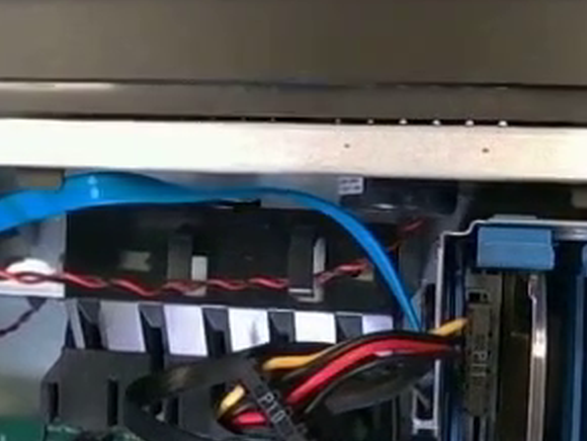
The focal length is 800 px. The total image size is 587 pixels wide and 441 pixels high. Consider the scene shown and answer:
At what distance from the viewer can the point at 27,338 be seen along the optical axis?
35.7 centimetres

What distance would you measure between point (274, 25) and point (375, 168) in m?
0.037

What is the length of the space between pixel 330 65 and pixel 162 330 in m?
0.121

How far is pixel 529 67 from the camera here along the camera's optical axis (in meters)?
0.158

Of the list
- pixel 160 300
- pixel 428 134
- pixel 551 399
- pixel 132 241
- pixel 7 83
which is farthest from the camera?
pixel 132 241

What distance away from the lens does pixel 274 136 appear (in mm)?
170

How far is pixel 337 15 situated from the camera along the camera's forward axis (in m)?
0.166

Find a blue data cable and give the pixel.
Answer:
[128, 191]

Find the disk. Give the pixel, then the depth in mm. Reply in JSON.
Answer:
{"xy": [484, 385], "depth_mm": 174}

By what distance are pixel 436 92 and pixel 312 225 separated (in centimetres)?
8.1

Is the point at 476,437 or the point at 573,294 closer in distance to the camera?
the point at 476,437

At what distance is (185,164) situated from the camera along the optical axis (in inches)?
6.86

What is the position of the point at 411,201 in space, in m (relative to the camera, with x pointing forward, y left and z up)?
(0.191, -0.029, 0.005)

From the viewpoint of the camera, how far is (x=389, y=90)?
0.165 metres

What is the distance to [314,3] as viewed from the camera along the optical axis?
167mm

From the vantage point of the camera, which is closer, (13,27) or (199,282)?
(13,27)

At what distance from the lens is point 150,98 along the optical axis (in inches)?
6.91

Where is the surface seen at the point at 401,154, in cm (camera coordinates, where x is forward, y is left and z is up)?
(16.4, -2.2, 1.3)
